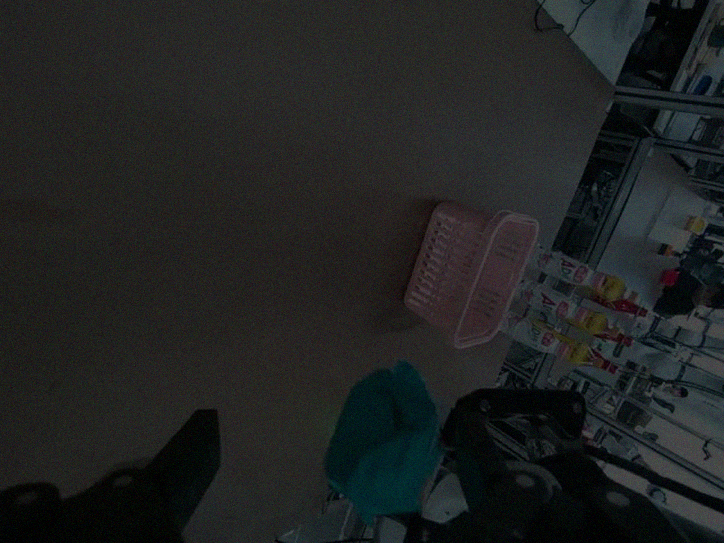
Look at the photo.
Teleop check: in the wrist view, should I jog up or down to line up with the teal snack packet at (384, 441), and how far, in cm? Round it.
Down by 3 cm
